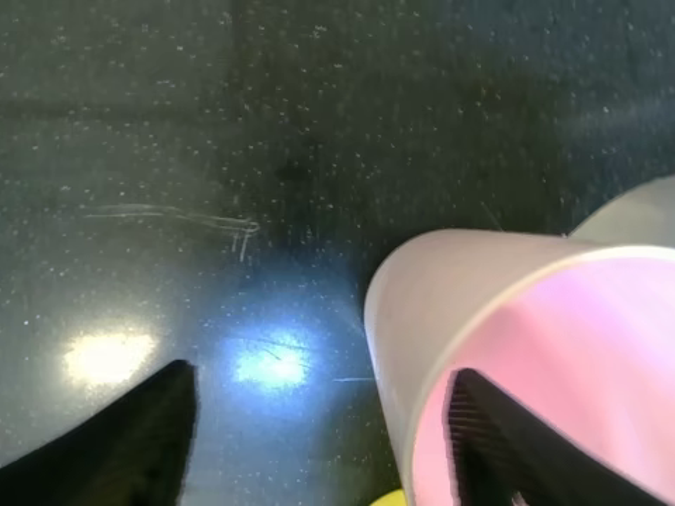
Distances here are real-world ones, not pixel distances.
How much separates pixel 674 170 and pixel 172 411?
0.19 metres

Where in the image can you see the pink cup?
(591, 350)

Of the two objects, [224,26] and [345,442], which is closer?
[224,26]

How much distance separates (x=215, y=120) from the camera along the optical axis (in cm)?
14.1

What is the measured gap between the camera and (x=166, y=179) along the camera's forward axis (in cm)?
14.1

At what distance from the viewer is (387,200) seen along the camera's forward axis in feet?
0.52

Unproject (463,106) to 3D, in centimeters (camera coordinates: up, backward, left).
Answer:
(4.9, -15.7, -4.2)

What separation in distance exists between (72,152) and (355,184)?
3.55 inches

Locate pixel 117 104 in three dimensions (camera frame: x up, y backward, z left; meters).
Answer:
(0.045, -0.134, 0.067)

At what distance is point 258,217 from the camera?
0.490 feet

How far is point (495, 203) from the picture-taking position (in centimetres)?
16.6

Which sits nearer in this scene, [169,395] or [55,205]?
[169,395]

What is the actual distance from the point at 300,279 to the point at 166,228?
0.05 m

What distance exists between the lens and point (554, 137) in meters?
0.17

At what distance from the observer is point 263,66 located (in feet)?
0.46

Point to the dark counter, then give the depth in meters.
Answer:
(0,167), 0.130 meters

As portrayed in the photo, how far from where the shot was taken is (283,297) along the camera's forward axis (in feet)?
0.51

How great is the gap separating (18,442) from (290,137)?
0.457 feet

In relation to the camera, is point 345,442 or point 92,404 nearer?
point 92,404
